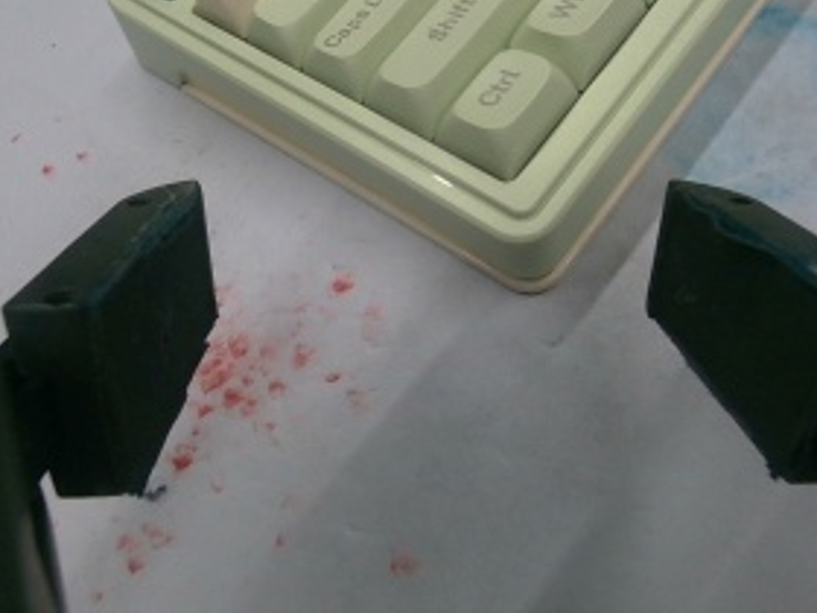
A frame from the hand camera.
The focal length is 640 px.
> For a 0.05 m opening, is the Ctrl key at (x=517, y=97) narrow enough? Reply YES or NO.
YES
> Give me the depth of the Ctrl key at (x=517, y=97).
0.113 m
